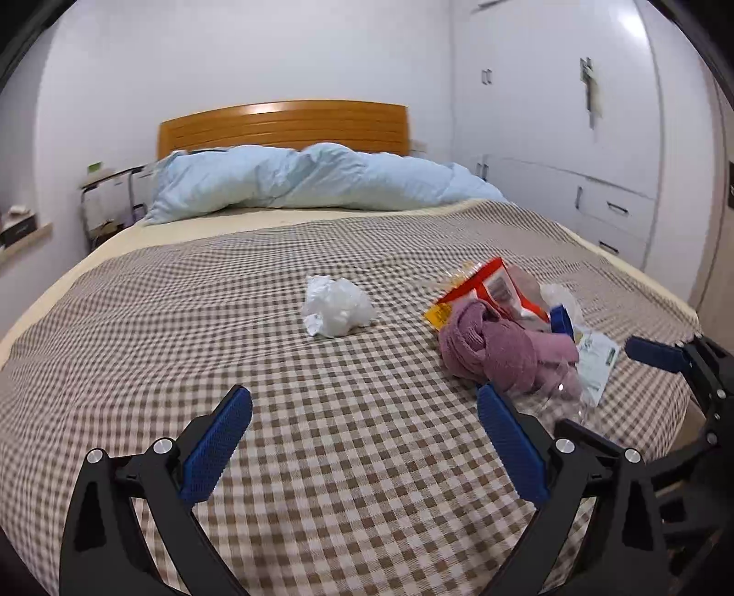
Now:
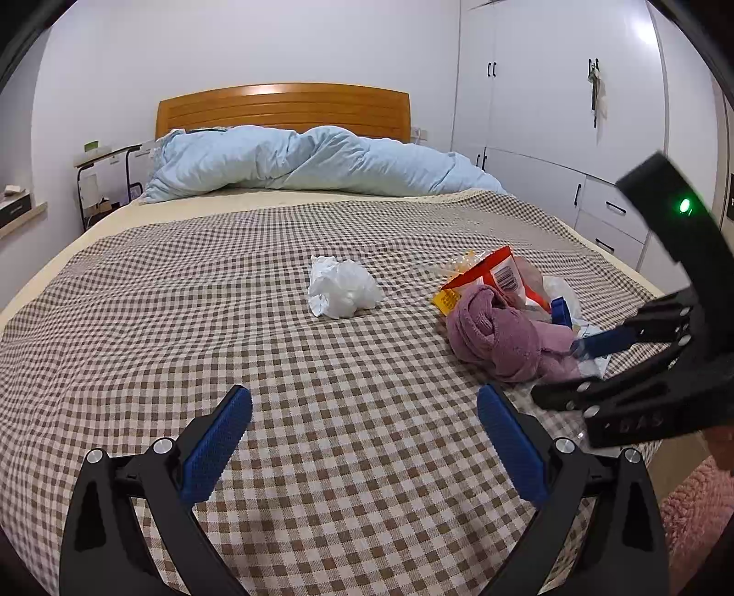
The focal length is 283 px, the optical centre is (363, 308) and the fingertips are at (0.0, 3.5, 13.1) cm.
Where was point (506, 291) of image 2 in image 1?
[501, 303]
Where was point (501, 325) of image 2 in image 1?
[492, 340]
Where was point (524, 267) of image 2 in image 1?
[520, 277]
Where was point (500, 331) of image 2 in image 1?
[491, 346]
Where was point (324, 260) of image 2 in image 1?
[319, 279]
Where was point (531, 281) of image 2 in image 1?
[527, 290]
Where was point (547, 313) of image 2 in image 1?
[544, 322]
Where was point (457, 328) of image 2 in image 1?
[448, 343]
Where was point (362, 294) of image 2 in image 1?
[356, 312]
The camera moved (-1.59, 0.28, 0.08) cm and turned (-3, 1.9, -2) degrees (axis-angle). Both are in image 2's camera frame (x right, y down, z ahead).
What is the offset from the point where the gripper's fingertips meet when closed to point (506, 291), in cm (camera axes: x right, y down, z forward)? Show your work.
Match in image 1: (501, 303)
Lens distortion: too large to triangulate
Estimated depth: about 23.8 cm
Right of the camera: about 13.3 cm
Down from the camera: about -1.5 cm
From the fingertips = (right, down, depth) - fingertips = (13.3, -1.5, 23.8) - (0.0, 3.5, 13.1) = (13.3, -5.0, 10.7) cm
Between the fingers? no
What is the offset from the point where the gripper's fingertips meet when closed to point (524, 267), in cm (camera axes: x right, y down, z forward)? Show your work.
Match in image 1: (520, 277)
Lens distortion: too large to triangulate
Estimated depth: about 26.7 cm
Right of the camera: about 17.4 cm
Down from the camera: about -4.3 cm
From the fingertips = (right, down, depth) - fingertips = (17.4, -4.3, 26.7) - (0.0, 3.5, 13.1) = (17.4, -7.8, 13.6) cm
Between the fingers? no
